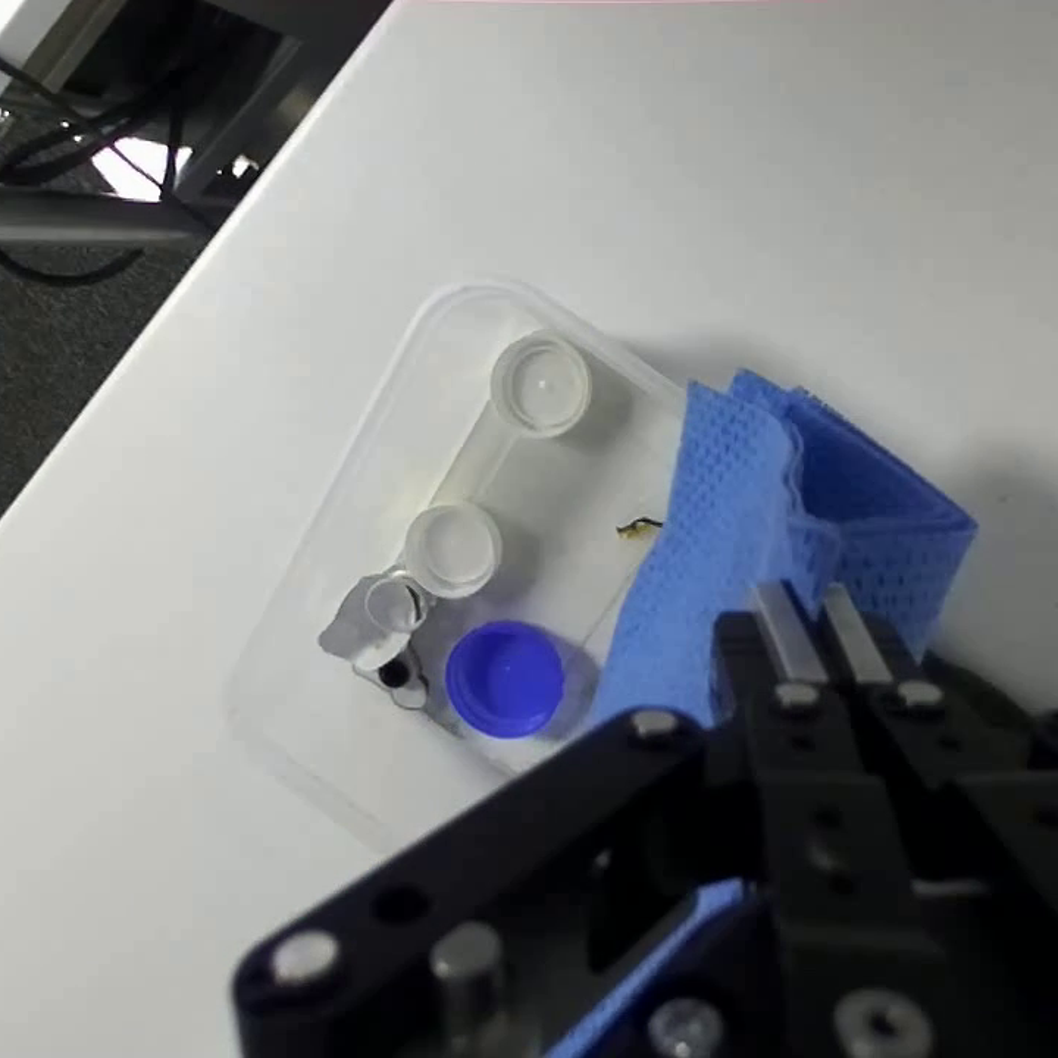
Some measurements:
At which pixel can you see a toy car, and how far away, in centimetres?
Not in view
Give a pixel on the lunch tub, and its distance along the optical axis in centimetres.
[579, 506], 34.2 centimetres
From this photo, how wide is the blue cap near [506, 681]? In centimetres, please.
4.0 centimetres
